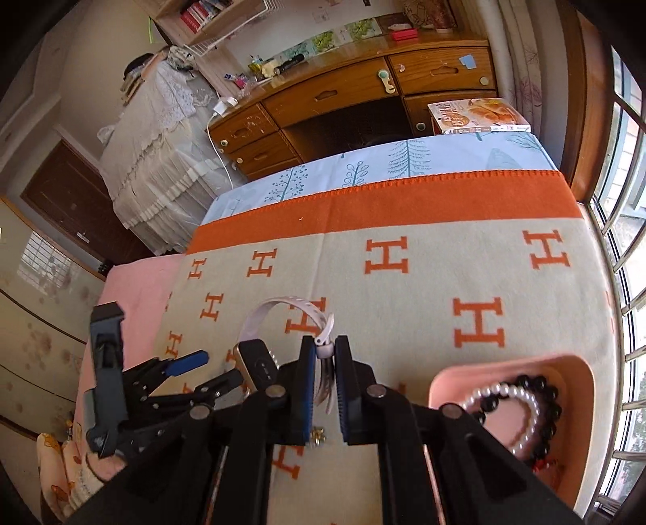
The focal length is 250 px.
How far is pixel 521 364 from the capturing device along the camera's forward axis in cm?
11.6

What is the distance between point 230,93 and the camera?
96.0 centimetres

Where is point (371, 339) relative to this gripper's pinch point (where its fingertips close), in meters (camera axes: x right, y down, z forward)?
(0.043, 0.019, 0.089)

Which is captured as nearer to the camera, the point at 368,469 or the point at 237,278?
the point at 368,469

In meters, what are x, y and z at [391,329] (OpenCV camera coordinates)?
(0.061, 0.046, 0.214)

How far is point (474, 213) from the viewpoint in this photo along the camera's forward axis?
22.3 cm

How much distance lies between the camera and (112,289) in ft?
3.907

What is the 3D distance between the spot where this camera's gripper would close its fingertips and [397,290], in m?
0.124

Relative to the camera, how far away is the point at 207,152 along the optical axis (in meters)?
1.038

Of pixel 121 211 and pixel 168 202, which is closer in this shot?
pixel 168 202

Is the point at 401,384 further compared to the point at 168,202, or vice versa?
the point at 168,202

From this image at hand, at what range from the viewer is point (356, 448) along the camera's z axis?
175 mm

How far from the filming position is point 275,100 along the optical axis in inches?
29.15

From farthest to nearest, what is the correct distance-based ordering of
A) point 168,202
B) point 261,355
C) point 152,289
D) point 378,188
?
point 168,202 > point 152,289 > point 378,188 > point 261,355

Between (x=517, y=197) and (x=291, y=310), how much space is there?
11.49 inches

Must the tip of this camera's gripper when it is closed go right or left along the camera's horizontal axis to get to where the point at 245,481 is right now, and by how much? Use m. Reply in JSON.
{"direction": "left", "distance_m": 0.019}

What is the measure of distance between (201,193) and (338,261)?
47.56 inches

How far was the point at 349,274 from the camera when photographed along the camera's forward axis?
263 millimetres

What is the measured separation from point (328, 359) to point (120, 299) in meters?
1.413

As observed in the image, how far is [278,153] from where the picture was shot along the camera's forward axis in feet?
3.232

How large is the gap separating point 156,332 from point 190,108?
1055 mm

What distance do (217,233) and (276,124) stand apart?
0.671 meters

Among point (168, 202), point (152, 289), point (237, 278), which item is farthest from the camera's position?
point (168, 202)

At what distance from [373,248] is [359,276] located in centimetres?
3.5

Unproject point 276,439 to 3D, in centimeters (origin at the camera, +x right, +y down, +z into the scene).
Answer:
(-1.5, 5.0, 6.3)

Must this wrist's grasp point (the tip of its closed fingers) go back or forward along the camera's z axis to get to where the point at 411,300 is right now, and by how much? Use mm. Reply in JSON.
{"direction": "forward", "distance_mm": 88}

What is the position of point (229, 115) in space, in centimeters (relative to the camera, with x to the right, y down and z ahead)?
(-39.7, -68.3, 81.4)
